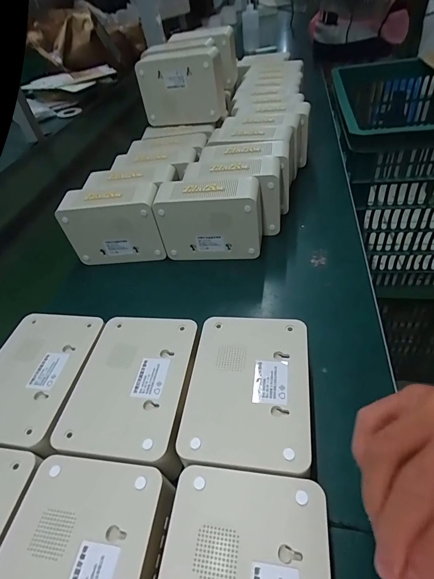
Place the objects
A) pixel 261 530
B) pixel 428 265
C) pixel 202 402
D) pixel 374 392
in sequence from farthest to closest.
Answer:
pixel 428 265 > pixel 374 392 > pixel 202 402 > pixel 261 530

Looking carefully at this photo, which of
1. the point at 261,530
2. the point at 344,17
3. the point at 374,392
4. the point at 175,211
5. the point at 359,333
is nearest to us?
the point at 261,530

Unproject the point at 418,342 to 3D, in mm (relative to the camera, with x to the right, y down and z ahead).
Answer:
(570, 148, 933)

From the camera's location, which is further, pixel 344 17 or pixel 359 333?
pixel 344 17

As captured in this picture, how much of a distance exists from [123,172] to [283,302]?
304mm

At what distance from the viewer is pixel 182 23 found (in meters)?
1.924

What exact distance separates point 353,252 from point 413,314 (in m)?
0.553

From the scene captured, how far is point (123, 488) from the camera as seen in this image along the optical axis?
242 mm

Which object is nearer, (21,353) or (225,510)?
(225,510)

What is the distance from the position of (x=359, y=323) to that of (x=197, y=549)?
0.897ft

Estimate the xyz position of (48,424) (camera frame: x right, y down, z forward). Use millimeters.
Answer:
(-146, 117, 286)

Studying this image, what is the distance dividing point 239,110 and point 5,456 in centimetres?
62.3

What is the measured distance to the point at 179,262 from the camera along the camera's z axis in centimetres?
50.0

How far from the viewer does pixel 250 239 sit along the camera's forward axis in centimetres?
45.4

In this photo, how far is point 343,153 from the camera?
0.651 m

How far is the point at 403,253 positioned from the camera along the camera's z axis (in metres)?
0.738

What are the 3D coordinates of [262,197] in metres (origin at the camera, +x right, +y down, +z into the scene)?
(0.064, -0.128, 0.462)

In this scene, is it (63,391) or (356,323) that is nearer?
(63,391)

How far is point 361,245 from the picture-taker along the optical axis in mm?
457

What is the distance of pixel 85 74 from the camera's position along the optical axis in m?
1.233

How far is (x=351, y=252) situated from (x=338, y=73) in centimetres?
67.5

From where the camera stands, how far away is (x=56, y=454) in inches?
10.44

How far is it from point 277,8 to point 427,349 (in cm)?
210.4
